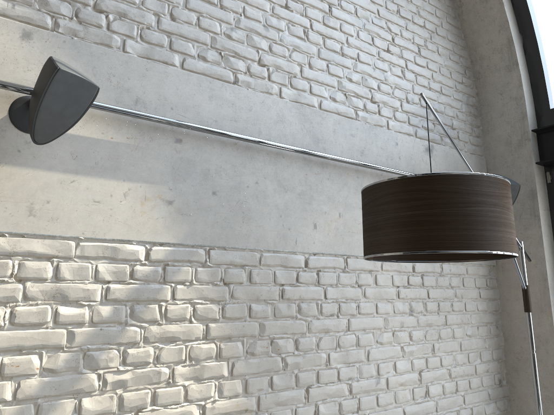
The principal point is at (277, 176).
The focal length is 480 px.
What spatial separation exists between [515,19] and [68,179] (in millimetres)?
3272

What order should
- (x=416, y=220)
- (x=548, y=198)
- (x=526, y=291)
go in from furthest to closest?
(x=548, y=198)
(x=526, y=291)
(x=416, y=220)

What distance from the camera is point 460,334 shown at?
9.75 ft

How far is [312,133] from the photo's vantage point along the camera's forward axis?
255cm

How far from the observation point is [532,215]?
321cm

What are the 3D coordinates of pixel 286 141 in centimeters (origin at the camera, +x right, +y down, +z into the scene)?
(5, -18, 244)

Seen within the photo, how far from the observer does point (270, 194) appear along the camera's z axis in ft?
7.59

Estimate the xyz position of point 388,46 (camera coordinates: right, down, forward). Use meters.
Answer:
(0.72, -0.84, 3.10)

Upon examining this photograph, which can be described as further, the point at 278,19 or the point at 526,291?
the point at 526,291

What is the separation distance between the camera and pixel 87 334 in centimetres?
172

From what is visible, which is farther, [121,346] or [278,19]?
[278,19]

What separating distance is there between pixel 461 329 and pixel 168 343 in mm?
1948

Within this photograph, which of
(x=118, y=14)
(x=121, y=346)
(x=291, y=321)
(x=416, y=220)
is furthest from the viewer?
(x=291, y=321)

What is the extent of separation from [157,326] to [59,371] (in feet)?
1.21

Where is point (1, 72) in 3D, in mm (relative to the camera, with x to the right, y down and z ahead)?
(-985, -371, 1710)

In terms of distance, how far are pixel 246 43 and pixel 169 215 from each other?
0.99m

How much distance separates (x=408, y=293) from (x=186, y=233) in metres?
1.43

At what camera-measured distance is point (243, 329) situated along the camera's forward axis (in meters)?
2.09

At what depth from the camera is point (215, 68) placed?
2.26 m

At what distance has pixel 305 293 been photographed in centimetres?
233

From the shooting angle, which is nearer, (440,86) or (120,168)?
(120,168)

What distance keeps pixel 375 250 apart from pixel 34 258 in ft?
3.96

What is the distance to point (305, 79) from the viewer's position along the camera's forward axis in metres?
2.61
